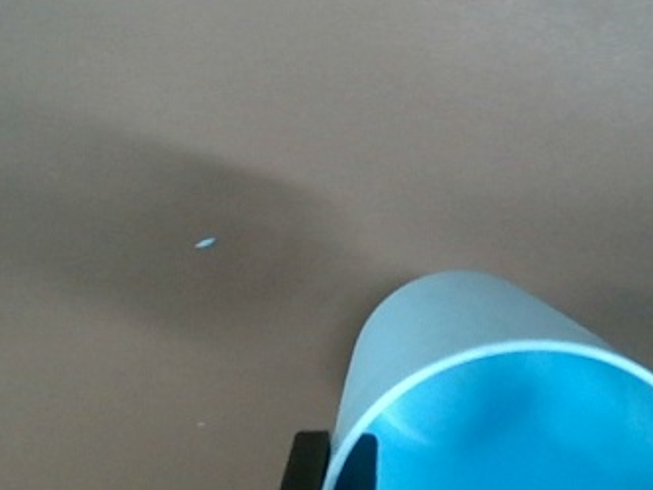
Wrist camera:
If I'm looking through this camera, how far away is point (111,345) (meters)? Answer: 0.352 metres.
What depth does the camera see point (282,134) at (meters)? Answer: 0.326 metres.
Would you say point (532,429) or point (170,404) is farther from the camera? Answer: Point (170,404).
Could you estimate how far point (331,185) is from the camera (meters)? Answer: 0.333 metres.
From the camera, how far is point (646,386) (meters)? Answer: 0.145 metres.
